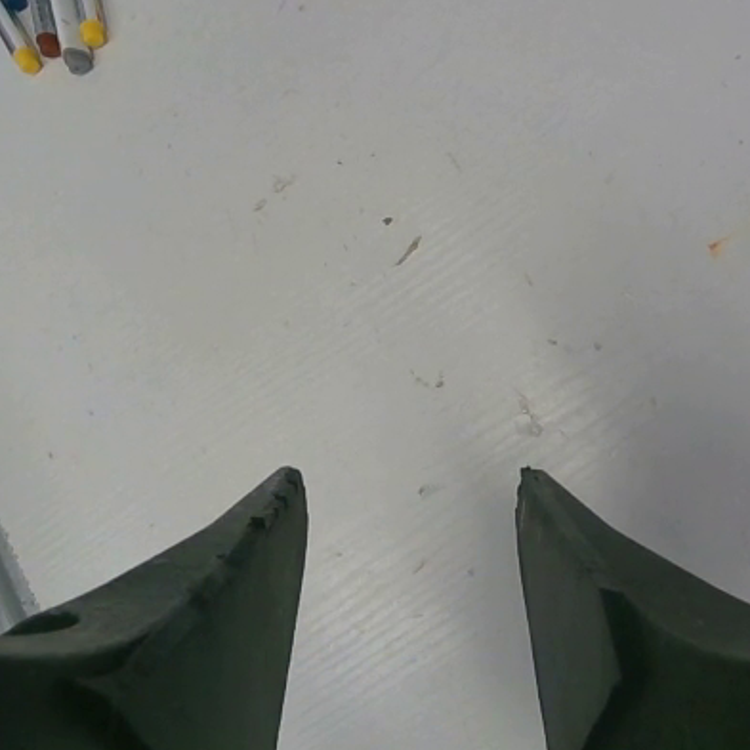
[INFO] the yellow cap at pixel (92,29) depth estimate: 14 inches
[INFO] the yellow cap at pixel (92,29) left or right of hand: left
